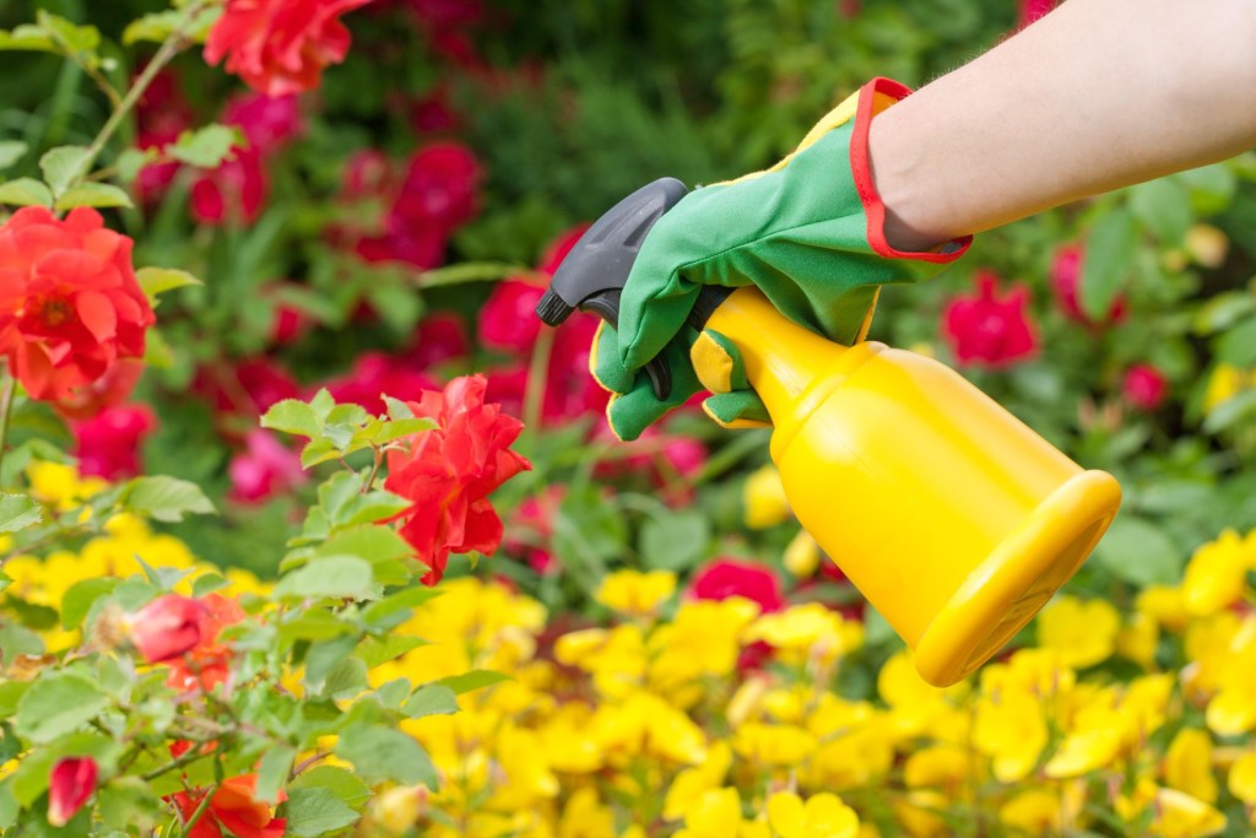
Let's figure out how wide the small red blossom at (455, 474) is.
5.7 centimeters.
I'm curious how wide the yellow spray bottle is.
9.0 centimeters.
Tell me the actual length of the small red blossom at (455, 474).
8.6 centimeters.
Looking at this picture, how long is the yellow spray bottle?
24.2 centimeters.
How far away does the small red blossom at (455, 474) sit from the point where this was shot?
81.4 centimeters.
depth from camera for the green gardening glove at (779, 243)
84.2 centimeters.
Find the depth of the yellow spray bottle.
82.8 centimeters.
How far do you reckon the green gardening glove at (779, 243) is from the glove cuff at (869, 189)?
5.1 centimeters.
